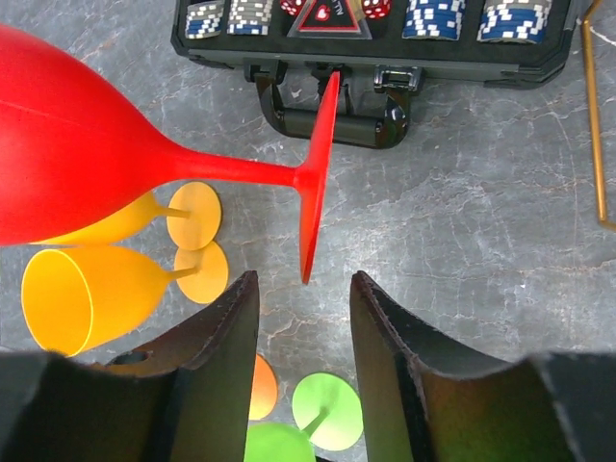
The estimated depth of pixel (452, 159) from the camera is 33.9 cm.
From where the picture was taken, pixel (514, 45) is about 26.9 cm away.
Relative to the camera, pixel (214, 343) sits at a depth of 8.3 cm.
